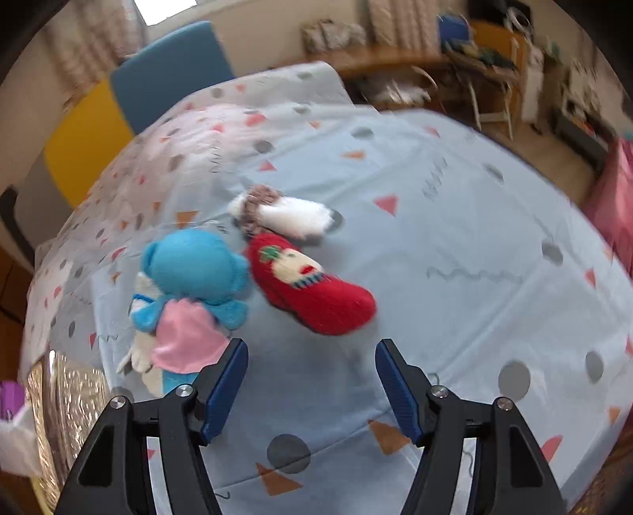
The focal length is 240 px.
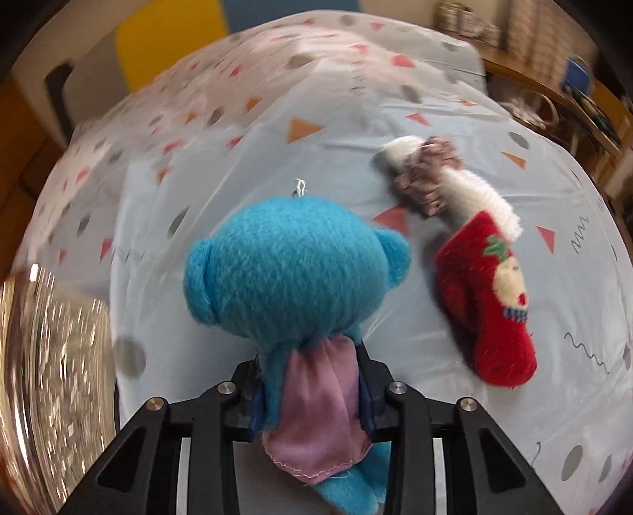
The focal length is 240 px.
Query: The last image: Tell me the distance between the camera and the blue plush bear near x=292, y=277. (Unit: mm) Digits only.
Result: 70
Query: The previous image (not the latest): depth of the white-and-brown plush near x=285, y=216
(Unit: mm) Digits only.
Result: 199
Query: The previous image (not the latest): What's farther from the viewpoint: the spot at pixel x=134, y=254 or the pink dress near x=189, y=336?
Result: spot at pixel x=134, y=254
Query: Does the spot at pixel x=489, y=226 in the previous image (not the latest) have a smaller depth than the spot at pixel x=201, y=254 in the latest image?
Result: no
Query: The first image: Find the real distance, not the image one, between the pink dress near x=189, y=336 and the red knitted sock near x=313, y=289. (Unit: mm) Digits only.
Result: 94
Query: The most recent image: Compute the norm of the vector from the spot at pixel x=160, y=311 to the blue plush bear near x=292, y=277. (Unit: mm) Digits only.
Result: 131
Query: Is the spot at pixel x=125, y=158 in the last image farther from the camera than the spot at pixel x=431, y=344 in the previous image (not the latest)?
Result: yes
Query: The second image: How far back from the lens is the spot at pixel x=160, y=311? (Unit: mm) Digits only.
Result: 148
